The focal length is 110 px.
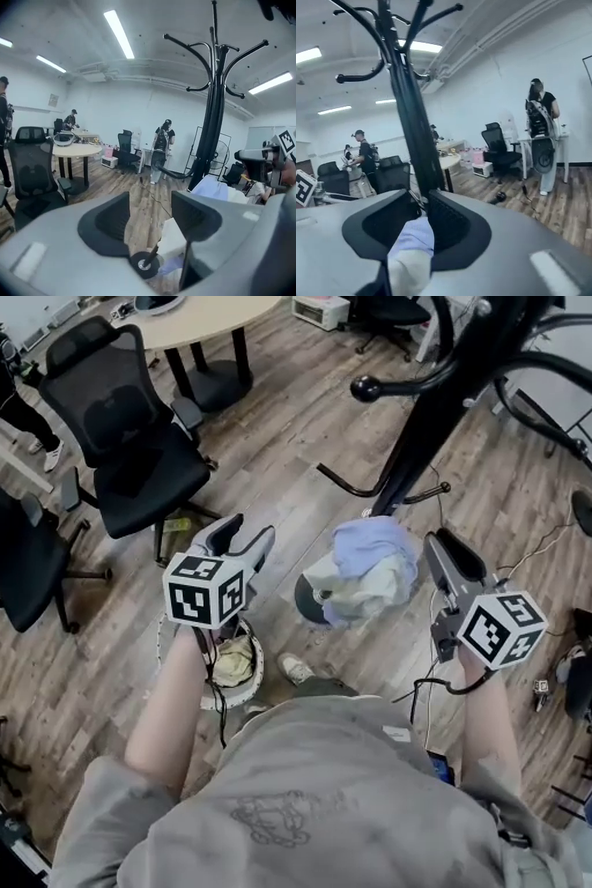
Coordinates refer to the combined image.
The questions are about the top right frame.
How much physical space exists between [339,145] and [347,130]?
734mm

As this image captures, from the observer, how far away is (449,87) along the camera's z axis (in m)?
3.350

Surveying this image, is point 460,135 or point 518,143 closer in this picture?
point 518,143

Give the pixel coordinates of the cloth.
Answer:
(411,247)

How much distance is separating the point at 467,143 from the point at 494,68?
2.232 m

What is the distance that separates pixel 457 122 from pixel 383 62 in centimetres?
353.3

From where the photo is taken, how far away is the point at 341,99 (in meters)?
2.542

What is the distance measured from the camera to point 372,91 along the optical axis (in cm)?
307.1

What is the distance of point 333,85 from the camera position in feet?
5.918

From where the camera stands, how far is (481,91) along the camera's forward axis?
2552mm

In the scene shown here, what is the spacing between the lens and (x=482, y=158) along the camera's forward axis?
2.396m

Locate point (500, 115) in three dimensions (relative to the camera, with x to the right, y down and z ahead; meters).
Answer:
(1.344, -0.723, 2.403)

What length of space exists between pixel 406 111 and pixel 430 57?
3.371m

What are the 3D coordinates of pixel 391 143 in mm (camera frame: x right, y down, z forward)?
(-2419, -188, 4545)

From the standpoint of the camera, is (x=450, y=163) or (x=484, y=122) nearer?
(x=450, y=163)

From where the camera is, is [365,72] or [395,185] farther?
[365,72]

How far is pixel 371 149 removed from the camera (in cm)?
185.1

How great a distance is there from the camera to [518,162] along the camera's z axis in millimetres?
2164
